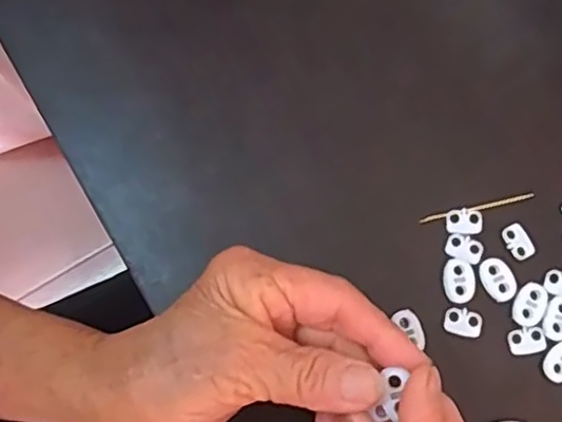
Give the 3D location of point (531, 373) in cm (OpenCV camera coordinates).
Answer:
(12.5, 8.1, 32.5)

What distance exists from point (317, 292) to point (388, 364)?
40mm

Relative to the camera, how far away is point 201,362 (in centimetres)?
25.3

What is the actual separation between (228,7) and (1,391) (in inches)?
8.73

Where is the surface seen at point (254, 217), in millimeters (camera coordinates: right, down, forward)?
(-14, 4, 355)

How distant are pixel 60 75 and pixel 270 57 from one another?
0.118 meters

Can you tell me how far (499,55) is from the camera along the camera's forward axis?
1.183 feet

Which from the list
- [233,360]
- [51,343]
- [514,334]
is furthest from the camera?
[514,334]

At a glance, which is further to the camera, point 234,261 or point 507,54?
point 507,54

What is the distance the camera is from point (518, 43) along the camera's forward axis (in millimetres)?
362

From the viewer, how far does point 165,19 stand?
376 millimetres

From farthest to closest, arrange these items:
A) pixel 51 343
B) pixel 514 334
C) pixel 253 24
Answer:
pixel 253 24 → pixel 514 334 → pixel 51 343

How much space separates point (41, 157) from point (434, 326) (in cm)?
94.9

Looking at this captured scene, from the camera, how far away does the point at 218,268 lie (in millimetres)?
268

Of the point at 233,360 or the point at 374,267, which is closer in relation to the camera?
the point at 233,360

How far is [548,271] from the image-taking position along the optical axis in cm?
33.6

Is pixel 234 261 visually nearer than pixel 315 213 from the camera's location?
Yes

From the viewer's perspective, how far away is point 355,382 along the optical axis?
0.843 feet

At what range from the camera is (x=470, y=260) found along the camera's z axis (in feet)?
1.110

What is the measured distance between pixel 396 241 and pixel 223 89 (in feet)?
0.407

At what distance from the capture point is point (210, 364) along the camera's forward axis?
0.253 meters

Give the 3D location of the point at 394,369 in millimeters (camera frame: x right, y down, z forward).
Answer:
(45, 63, 262)

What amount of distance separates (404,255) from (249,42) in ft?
0.466
